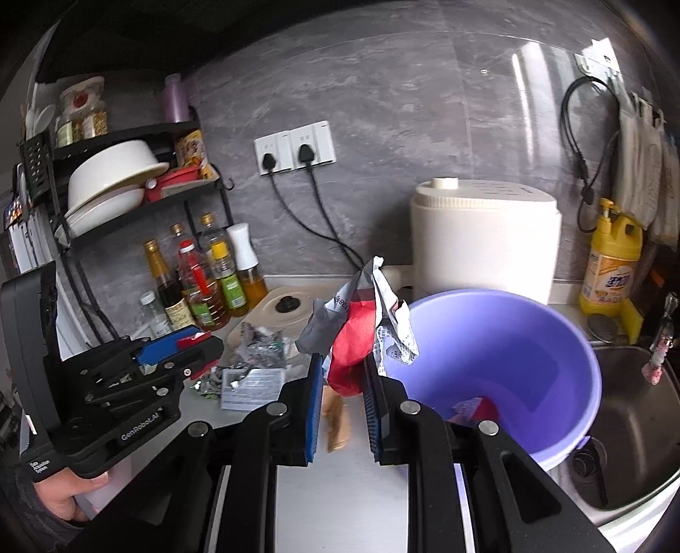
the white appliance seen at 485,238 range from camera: 9.5in
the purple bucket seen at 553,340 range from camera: 7.3in
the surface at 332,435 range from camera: 11.4in
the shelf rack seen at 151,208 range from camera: 14.5in
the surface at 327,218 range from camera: 21.0in
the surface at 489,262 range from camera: 9.8in
